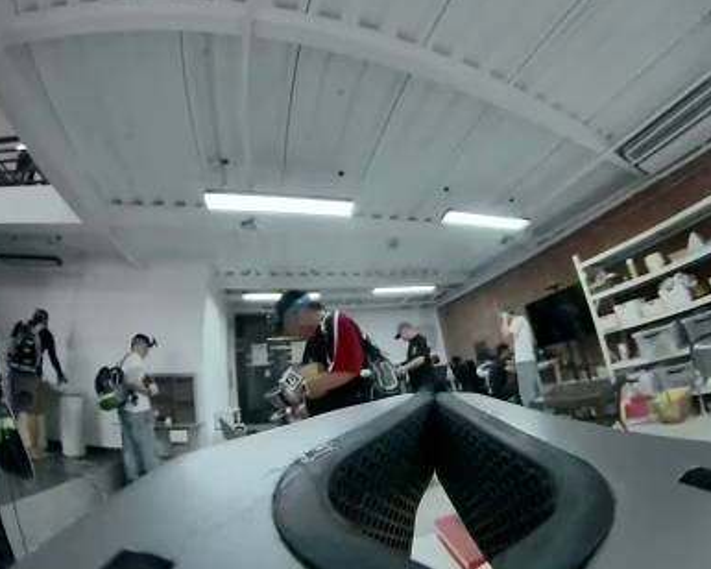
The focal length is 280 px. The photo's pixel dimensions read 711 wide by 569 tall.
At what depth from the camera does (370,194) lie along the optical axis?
2907mm

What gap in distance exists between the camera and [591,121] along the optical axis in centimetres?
172.2

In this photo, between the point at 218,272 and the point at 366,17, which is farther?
the point at 218,272

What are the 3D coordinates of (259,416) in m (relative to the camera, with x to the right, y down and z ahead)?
(-1.827, 2.425, 5.078)

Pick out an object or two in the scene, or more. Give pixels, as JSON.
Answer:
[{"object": "red box", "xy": [464, 544]}]

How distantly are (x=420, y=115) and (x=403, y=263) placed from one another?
322.1cm

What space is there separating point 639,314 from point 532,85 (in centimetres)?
254.2

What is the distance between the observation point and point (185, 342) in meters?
3.642

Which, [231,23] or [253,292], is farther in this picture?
[253,292]

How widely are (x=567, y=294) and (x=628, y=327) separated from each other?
111.4 cm

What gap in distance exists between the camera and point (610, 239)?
2.741 m

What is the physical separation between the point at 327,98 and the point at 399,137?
2.281ft

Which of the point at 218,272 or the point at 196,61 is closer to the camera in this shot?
the point at 196,61

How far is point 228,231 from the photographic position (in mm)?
3496

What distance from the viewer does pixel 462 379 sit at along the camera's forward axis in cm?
481.3

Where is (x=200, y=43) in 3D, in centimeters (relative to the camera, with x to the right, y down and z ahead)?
(-101.4, -136.4, 128.0)

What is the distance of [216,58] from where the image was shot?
1388mm

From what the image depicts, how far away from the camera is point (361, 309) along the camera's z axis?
5351 mm
